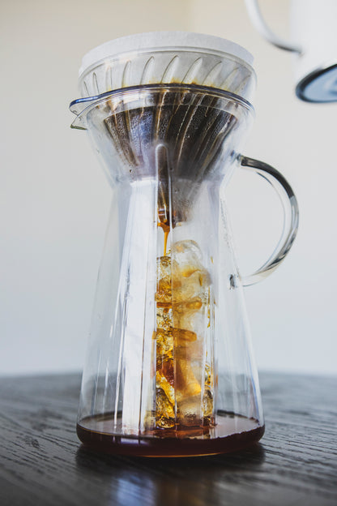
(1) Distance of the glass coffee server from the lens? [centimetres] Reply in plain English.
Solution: I'd estimate 44.5 centimeters.
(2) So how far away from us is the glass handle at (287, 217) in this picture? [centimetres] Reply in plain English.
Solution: 48.2 centimeters.
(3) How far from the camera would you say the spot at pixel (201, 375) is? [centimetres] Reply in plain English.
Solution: About 43.5 centimeters from the camera.
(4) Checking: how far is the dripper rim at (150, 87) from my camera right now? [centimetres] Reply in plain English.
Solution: That's 42.9 centimeters.
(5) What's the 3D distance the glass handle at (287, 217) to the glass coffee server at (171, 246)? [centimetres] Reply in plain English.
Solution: About 8.6 centimeters apart.
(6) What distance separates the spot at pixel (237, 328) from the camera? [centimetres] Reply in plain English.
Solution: Depth: 46.5 centimeters.
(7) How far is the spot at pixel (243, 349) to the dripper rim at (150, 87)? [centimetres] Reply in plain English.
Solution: ~16.7 centimeters
